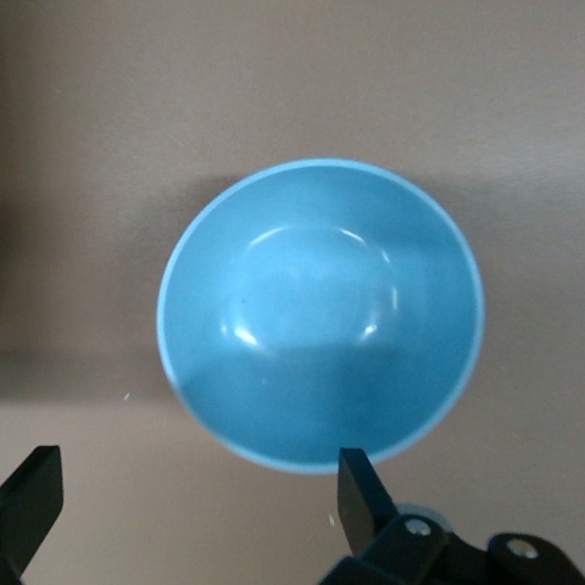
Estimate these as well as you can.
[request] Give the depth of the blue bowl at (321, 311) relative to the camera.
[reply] 23.6 cm
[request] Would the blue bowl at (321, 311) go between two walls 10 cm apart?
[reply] no
